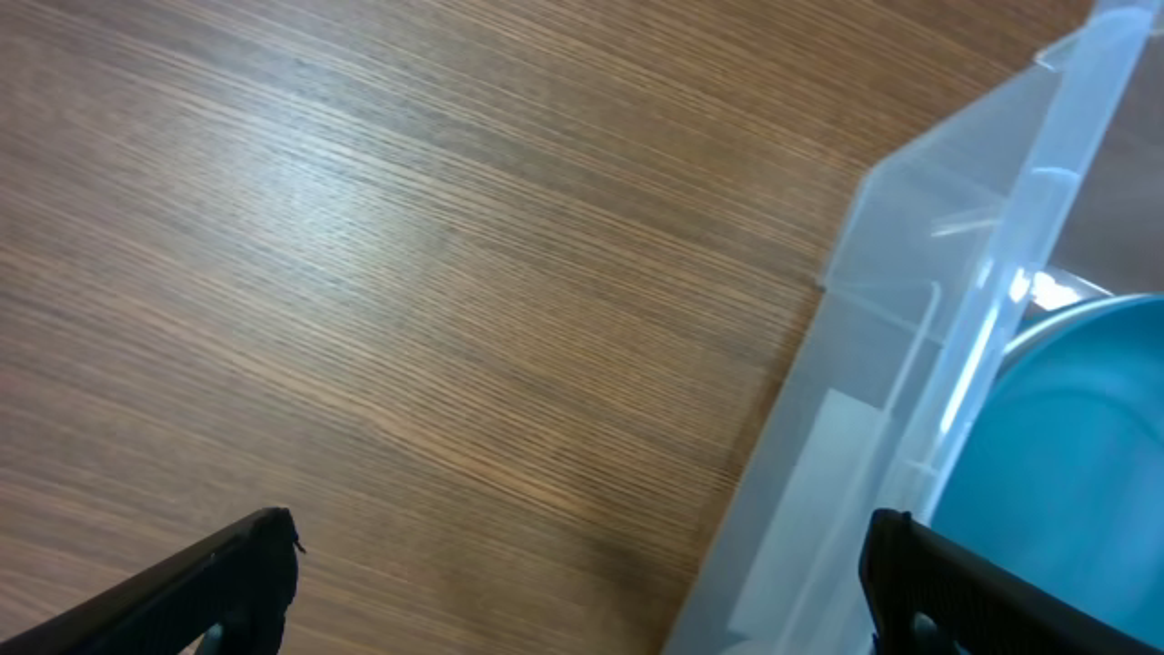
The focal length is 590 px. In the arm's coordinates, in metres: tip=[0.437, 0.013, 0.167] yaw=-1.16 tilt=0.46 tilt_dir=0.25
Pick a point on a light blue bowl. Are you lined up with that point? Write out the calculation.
Light blue bowl: pixel (1052, 499)
Spot straight below the gripper: (552, 400)
Gap right in the image ≈ 0.227 m
Gap up in the image ≈ -0.043 m
Image right, in the arm's axes = (cos(yaw), sin(yaw)) = (cos(-1.16), sin(-1.16)) = (0.399, -0.917)
Image up, in the arm's axes = (-sin(yaw), cos(yaw)) = (0.917, 0.399)
Move = gap right * image right + gap up * image up = 0.227 * (0.399, -0.917) + (-0.043) * (0.917, 0.399) = (0.051, -0.225) m
Goal = tip + move = (0.437, 0.013) + (0.051, -0.225) = (0.488, -0.212) m
Distance to move = sqrt(0.051^2 + (-0.225)^2) = 0.231 m
Lined up (within 0.02 m)? 0.231 >= 0.02, so no
